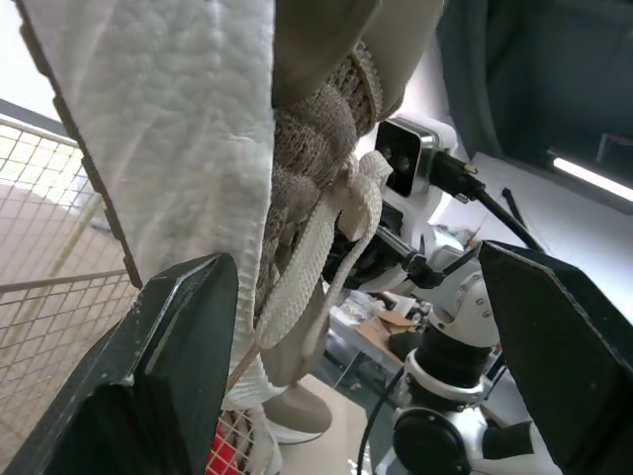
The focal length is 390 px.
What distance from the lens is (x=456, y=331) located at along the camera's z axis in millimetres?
298

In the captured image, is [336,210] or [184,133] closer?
[184,133]

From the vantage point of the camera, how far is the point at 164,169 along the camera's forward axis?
3.65 inches

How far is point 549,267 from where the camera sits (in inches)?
2.99

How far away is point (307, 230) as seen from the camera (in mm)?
133

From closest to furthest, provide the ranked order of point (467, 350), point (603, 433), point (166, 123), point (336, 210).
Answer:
point (603, 433) → point (166, 123) → point (336, 210) → point (467, 350)

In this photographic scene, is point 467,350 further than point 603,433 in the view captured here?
Yes

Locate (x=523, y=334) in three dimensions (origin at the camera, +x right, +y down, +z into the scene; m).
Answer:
(0.042, 0.021, 0.081)

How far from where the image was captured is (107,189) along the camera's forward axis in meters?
0.098

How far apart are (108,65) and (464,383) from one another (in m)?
0.320

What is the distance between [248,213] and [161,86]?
0.033 meters

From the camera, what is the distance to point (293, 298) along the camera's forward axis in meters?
0.131

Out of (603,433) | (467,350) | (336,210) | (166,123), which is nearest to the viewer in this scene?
(603,433)

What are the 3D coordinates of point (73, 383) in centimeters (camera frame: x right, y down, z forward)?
(-3.6, 2.2, 5.8)

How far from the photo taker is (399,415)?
318 mm

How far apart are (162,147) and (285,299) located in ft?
0.202

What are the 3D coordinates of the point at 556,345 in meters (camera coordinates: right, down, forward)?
(0.043, 0.020, 0.070)

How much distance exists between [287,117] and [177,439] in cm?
7.5

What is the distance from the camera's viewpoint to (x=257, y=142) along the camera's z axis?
8.8 centimetres

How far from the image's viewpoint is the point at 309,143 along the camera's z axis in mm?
107

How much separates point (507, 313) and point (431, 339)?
239 mm

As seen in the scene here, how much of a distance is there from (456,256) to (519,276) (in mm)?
217

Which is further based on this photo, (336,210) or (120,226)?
(336,210)
